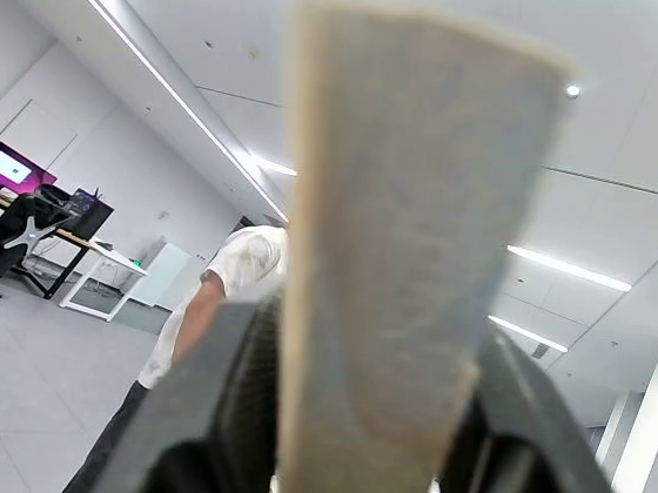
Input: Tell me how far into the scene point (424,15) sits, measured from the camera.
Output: 4.2cm
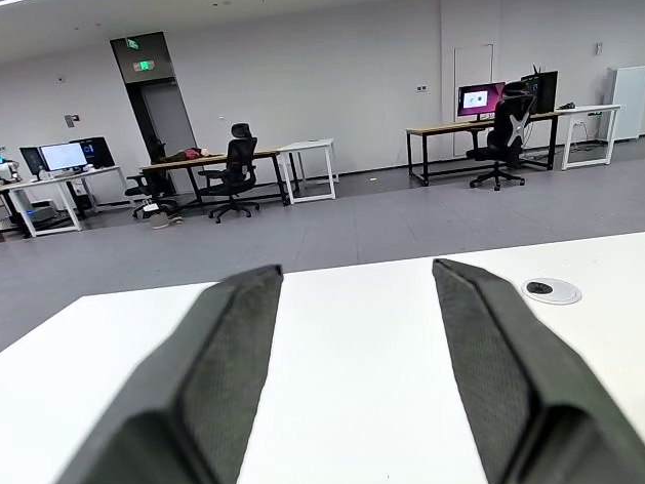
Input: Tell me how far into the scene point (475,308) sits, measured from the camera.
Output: 6.9cm
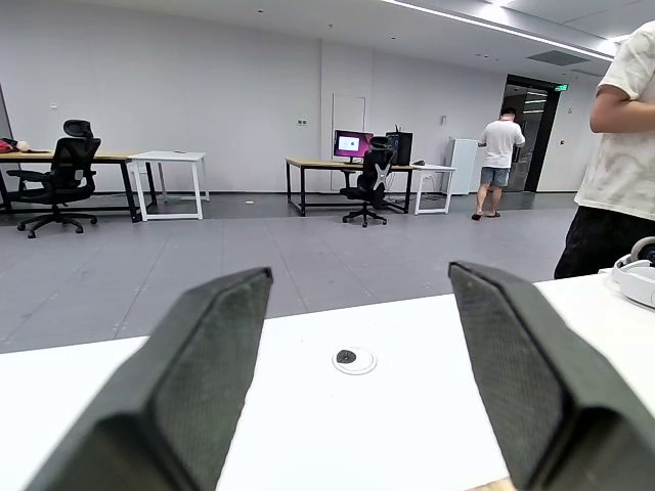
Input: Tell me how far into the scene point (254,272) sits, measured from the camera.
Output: 9.1cm
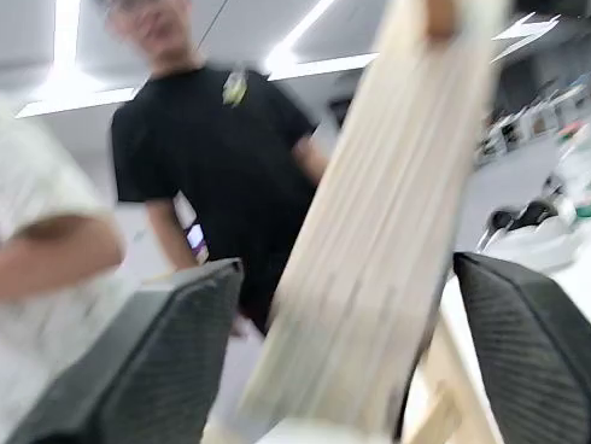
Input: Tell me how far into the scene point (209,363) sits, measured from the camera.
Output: 8.1cm
